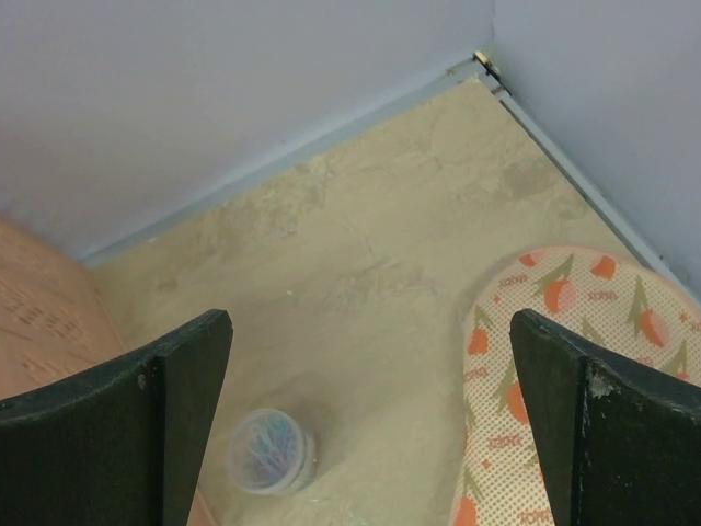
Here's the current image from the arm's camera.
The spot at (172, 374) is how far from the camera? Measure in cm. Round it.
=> 11 cm
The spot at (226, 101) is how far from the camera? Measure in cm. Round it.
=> 46 cm
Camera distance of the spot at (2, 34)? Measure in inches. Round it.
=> 14 in
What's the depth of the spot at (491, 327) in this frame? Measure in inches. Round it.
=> 13 in
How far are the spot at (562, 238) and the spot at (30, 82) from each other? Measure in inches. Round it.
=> 18 in
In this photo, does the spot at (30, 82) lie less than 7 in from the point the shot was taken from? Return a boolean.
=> False
